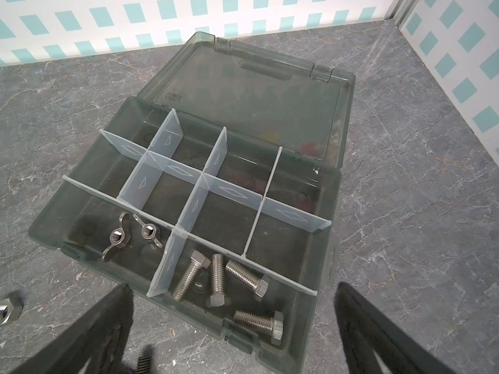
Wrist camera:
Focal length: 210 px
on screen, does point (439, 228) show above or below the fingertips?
above

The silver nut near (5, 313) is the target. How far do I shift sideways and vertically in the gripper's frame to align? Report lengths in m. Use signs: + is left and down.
0.249, 0.140

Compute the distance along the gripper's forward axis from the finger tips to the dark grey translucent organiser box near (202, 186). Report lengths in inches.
6.2

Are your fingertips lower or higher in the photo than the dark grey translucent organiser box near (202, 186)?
lower

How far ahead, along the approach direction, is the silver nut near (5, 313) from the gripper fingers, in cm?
8.4

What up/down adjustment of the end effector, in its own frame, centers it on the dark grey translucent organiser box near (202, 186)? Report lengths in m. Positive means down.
0.031

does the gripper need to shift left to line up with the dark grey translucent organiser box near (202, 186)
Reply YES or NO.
YES

